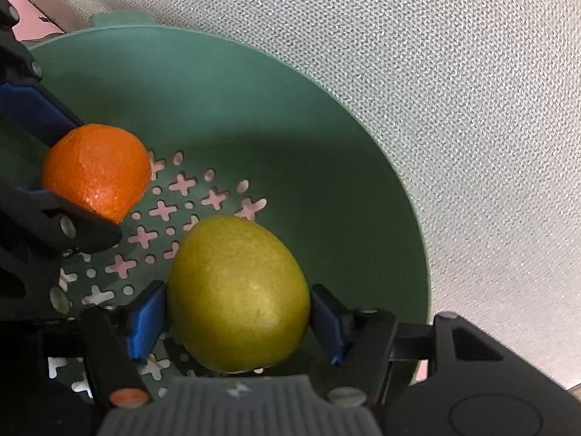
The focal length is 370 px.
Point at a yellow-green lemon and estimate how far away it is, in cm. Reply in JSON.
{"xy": [237, 293], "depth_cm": 11.5}
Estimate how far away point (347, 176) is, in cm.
17.4
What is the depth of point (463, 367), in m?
0.06
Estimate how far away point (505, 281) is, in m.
0.19
